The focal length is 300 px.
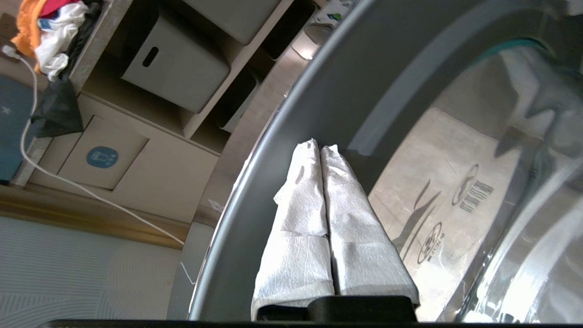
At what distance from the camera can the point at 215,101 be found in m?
1.19

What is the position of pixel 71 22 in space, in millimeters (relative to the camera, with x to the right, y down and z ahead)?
(-633, -412, 850)

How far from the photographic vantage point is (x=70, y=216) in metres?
1.25

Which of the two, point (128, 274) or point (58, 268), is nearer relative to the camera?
point (58, 268)

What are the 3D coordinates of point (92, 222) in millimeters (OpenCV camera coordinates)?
(-868, 252, 1287)

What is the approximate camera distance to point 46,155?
112.2cm

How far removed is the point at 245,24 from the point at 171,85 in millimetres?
355

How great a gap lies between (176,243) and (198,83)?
2.632 feet

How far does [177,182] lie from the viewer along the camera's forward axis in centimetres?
136.7

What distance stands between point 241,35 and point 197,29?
0.566ft

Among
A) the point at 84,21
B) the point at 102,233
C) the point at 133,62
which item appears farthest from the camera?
the point at 102,233

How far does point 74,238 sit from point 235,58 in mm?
975

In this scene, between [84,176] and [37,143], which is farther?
[84,176]

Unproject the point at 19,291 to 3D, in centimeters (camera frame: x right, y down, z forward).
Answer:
(-89.0, 41.5, 96.4)

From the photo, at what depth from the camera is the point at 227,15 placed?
3.477 ft

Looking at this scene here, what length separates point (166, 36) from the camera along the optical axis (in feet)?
3.31

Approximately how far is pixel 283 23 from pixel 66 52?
72.5 cm

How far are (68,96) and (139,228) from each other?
26.84 inches

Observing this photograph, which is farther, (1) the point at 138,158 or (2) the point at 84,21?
(1) the point at 138,158

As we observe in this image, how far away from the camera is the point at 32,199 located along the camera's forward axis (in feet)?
3.90

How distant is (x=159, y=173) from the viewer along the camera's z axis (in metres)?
1.31

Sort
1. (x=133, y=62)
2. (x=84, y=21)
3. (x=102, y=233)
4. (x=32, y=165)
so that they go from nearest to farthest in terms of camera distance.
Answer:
(x=84, y=21) → (x=133, y=62) → (x=32, y=165) → (x=102, y=233)

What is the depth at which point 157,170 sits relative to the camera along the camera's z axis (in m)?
1.30
